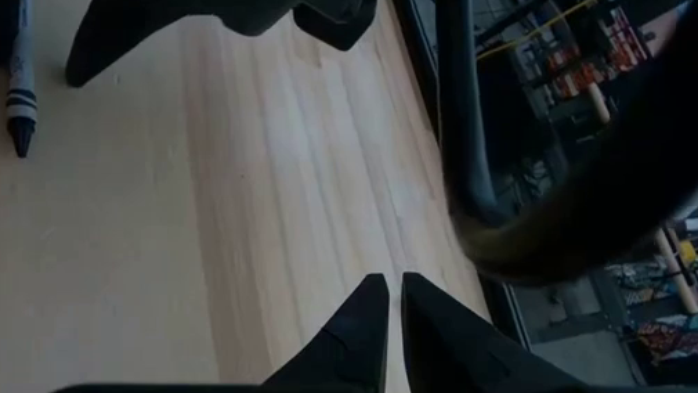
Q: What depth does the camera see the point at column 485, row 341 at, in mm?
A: 69
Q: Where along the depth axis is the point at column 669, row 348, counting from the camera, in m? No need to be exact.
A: 2.75
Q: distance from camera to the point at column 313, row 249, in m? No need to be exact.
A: 0.25
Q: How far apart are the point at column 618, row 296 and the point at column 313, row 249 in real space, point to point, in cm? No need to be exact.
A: 243
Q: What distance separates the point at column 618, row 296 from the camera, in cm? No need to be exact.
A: 221
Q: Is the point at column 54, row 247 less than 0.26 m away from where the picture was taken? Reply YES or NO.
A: YES
